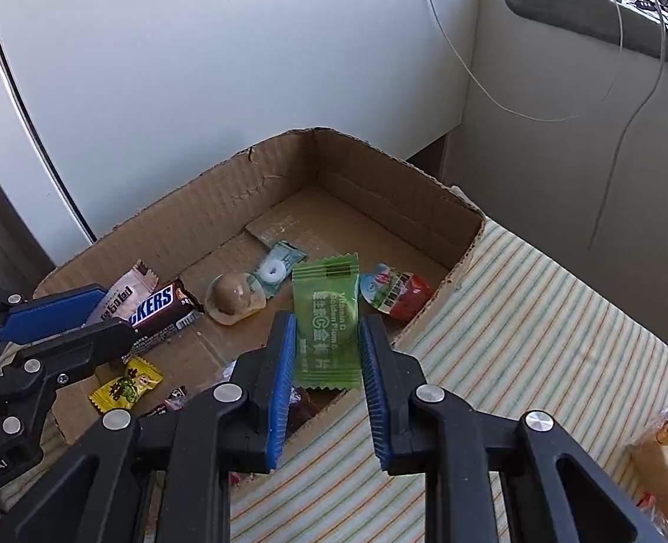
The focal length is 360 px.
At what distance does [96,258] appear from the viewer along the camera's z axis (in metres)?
0.206

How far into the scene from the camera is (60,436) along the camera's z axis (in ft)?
0.584

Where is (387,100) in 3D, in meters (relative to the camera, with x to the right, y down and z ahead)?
(0.072, -0.223, 0.440)

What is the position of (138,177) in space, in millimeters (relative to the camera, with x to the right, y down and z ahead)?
(-162, -75, 264)

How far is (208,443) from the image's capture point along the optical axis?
0.065 metres

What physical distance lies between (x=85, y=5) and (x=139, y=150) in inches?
5.03

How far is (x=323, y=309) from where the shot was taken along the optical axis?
12.7cm

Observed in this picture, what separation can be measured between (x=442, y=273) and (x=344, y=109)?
9.57 inches

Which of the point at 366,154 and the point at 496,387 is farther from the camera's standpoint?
the point at 366,154

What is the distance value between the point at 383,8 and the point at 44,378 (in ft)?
1.450

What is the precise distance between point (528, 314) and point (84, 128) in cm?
35.0

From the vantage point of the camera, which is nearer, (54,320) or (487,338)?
(54,320)

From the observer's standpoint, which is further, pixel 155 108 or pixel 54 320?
pixel 155 108

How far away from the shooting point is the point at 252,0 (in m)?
0.233

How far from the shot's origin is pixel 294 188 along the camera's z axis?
30.7 centimetres

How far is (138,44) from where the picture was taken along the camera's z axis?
0.195m

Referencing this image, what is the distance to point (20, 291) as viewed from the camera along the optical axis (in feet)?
1.108
